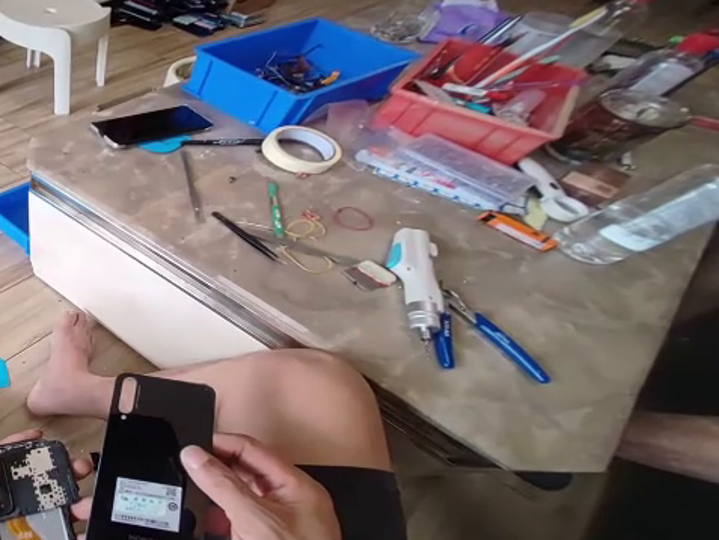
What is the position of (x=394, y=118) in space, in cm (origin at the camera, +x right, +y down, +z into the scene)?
(4.6, -28.0, 79.5)

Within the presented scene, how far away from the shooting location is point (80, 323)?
2.396 feet

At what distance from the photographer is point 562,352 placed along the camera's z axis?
2.127ft

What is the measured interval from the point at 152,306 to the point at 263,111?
1.273 feet

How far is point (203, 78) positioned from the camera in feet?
2.255

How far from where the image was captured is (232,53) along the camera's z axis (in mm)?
741

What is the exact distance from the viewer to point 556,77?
95.1 centimetres

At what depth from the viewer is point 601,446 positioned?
0.591 meters

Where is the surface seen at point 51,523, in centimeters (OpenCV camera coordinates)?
(-16.7, 21.5, 25.7)

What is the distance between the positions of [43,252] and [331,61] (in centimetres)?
64.4

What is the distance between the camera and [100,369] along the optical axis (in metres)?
0.726

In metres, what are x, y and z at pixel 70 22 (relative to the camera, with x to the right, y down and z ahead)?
(-0.606, -0.819, 0.990)

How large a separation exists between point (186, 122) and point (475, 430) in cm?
63.2

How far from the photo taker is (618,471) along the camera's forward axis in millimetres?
1296

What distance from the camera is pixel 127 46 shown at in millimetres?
1522

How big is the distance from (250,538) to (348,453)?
0.443 ft

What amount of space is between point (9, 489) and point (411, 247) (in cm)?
50.4

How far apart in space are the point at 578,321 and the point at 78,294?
0.608 m
